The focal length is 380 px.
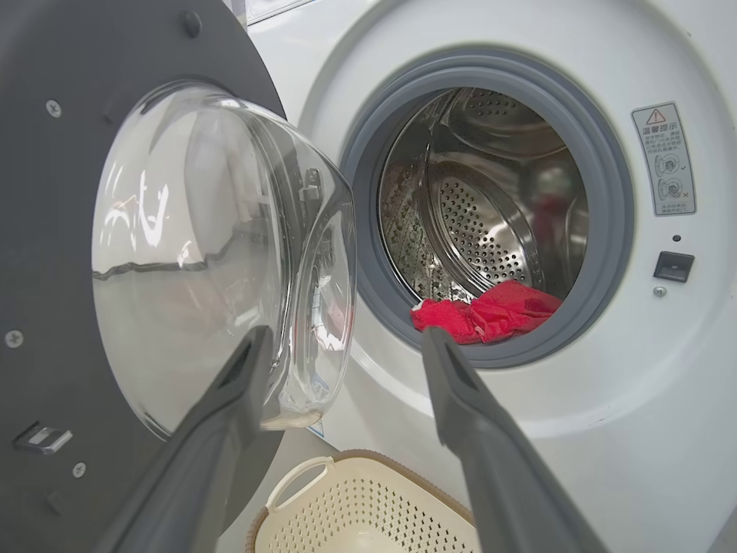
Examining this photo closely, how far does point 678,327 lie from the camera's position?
12.19 inches

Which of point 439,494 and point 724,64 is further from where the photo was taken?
point 439,494

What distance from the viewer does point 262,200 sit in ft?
0.88

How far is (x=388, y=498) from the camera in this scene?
20.69 inches

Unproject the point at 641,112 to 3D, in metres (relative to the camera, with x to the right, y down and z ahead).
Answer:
(0.195, -0.117, 0.291)

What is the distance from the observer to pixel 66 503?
15.5cm

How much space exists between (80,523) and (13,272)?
0.415 ft

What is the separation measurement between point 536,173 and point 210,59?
56.7cm

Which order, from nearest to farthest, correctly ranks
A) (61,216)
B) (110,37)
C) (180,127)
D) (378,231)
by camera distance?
(61,216) → (110,37) → (180,127) → (378,231)

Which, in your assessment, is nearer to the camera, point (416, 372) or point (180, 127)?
point (180, 127)

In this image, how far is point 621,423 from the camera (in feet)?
1.12

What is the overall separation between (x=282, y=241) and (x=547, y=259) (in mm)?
579

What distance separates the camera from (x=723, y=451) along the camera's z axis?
297 mm

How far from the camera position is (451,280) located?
814 millimetres

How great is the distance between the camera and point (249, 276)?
0.839ft

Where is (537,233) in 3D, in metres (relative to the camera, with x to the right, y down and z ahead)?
(0.300, -0.077, 0.710)

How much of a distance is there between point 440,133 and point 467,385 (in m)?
0.77

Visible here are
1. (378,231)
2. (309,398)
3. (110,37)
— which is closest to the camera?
(110,37)

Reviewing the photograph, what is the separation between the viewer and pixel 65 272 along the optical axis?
16.3 centimetres

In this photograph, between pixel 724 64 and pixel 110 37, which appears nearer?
pixel 110 37

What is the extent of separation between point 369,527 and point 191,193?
1.809 feet

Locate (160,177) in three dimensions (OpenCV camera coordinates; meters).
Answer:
(-0.121, -0.058, 0.213)

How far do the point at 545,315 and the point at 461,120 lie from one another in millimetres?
438
